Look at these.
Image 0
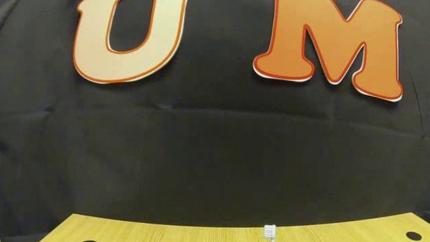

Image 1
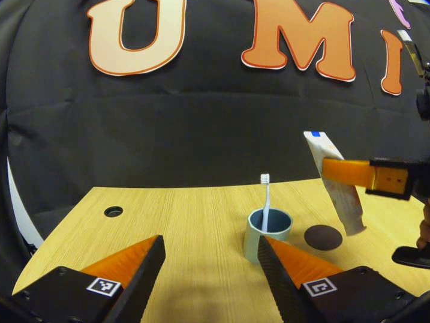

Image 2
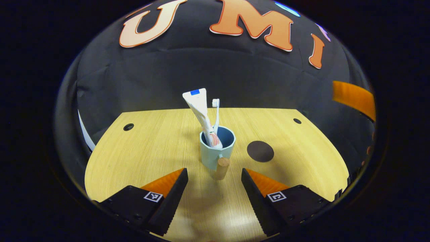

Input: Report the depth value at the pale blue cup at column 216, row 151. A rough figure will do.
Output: 22 cm
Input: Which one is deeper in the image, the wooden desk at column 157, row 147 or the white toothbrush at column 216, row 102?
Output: The wooden desk
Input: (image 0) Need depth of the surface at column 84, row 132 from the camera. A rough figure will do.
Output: 46 cm
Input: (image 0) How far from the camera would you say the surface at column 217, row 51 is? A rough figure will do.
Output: 41 cm
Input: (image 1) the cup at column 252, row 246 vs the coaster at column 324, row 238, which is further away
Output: The coaster
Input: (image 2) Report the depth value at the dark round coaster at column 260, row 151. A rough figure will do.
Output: 33 cm
